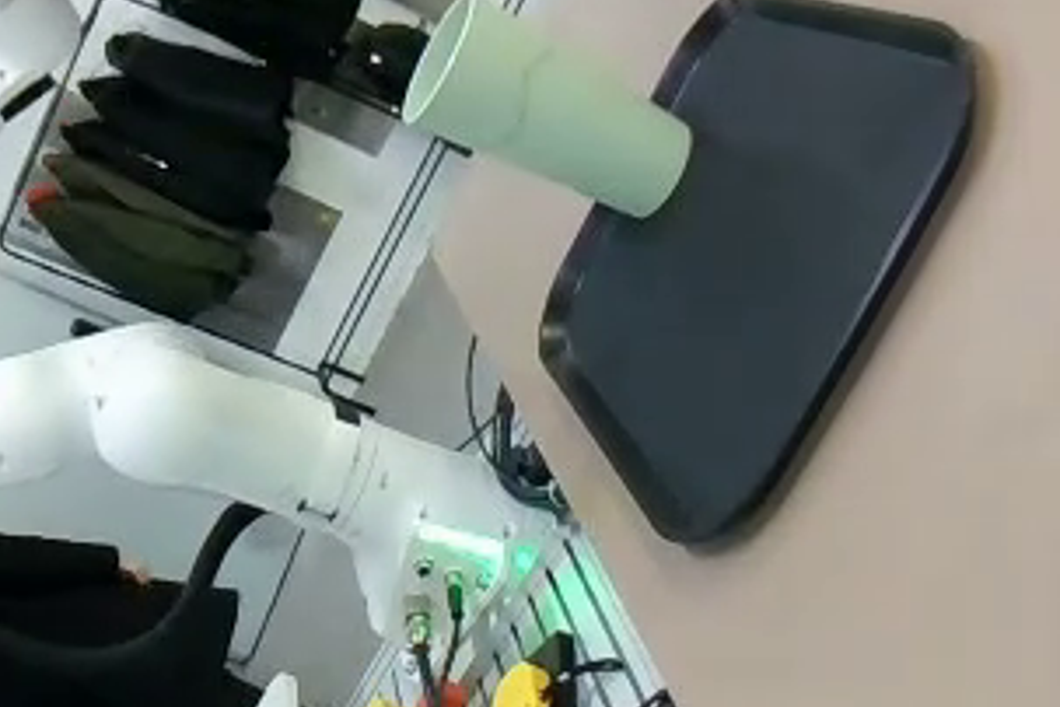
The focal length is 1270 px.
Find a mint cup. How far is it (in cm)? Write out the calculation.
Position in the image: (502, 89)
Opposite edges: (526, 168), (581, 58)
Apparent size = √((581 - 526)² + (168 - 58)²) = 123 px
True size ≈ 7.2 cm
Distance = focal length × true size / apparent size = 1270 × 7.2 / 123 = 74.3 cm
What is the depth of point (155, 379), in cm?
97.9
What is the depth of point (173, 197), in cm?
411.6
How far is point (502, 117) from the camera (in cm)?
69.3
